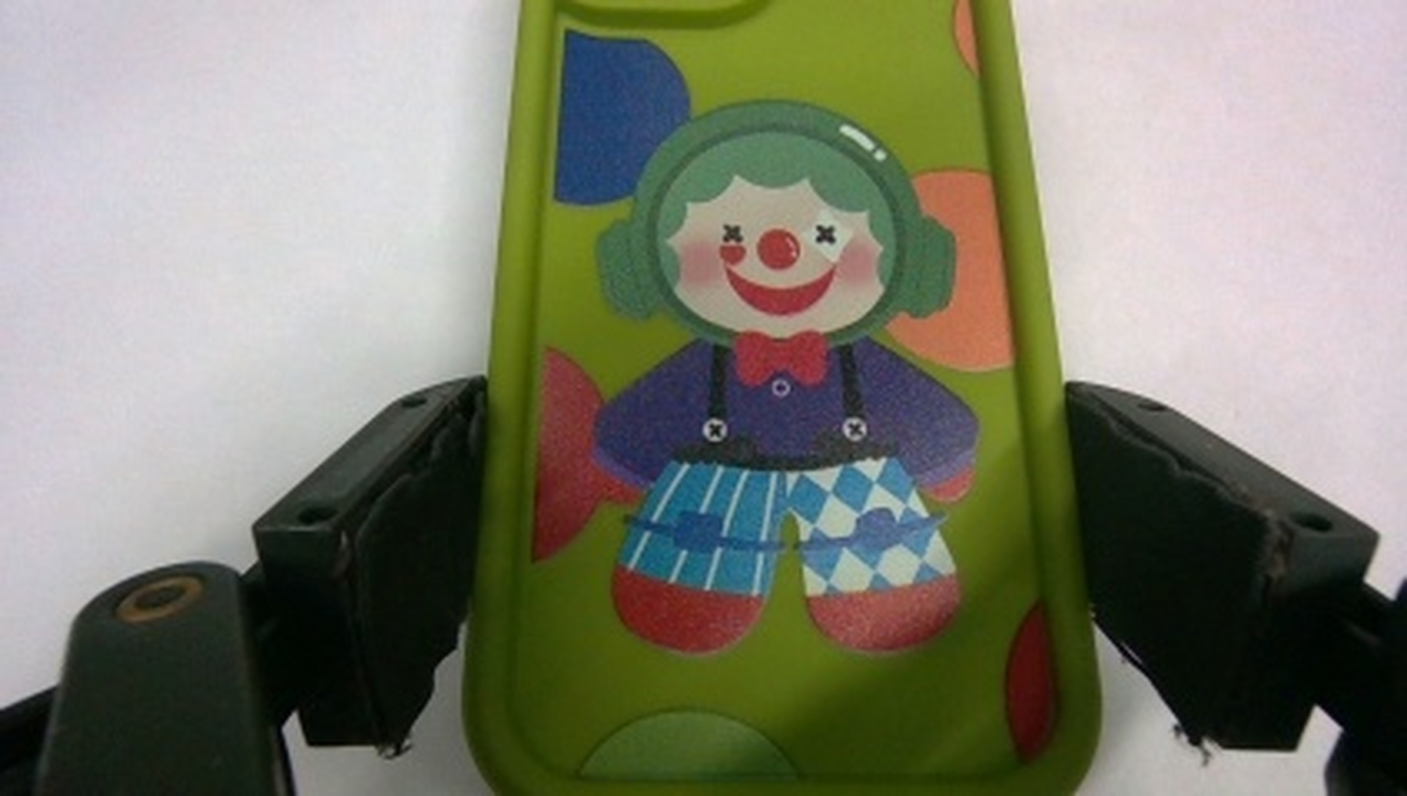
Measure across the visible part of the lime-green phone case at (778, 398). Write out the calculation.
True size ≈ 6.8 cm
Edges: (489, 398), (1060, 398)
Size in the image = 1060 - 489 = 571 px
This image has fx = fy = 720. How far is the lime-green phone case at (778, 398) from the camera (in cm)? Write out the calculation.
Distance from the camera = focal length * true size / size in the image = 720 * 6.8 / 571 = 8.6 cm
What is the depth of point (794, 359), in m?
0.087
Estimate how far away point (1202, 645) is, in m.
0.063
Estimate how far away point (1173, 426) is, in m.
0.073
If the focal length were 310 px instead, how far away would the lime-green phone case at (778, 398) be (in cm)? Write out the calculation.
Distance from the camera = focal length * true size / size in the image = 310 * 6.8 / 571 = 3.7 cm
